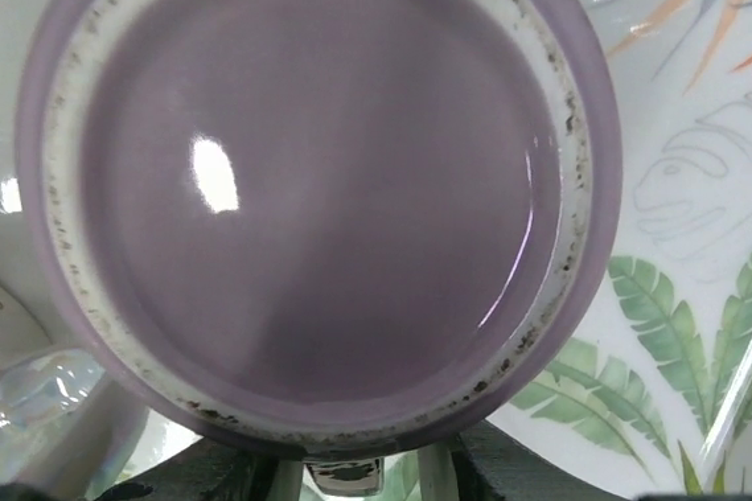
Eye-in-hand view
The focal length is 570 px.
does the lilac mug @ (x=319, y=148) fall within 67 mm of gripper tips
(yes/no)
no
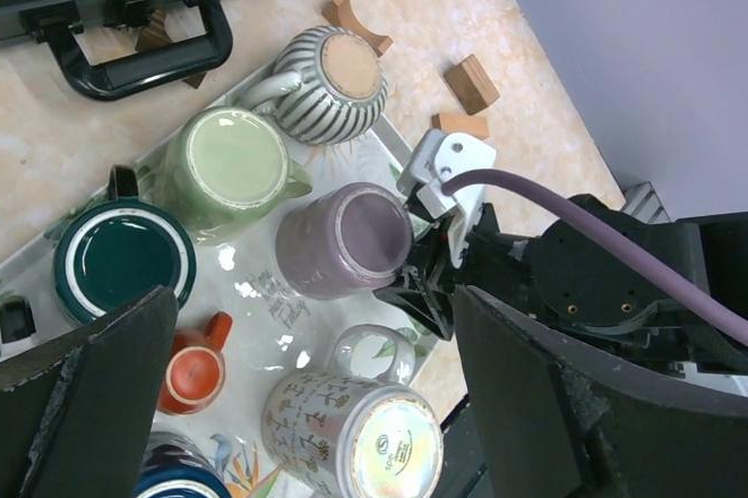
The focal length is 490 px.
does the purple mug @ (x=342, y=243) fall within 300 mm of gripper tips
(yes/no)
yes
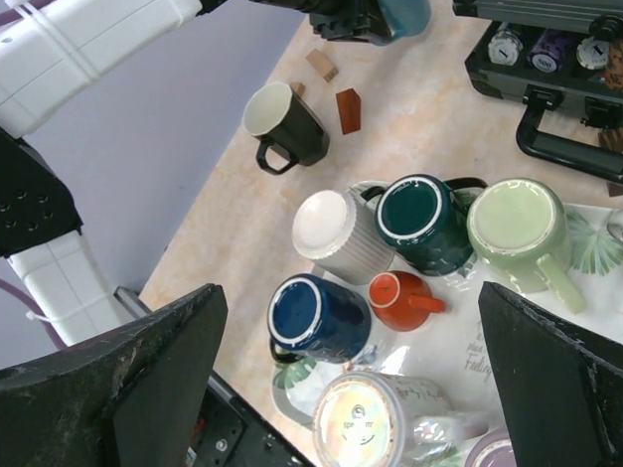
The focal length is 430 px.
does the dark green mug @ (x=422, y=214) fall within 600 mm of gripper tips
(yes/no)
yes
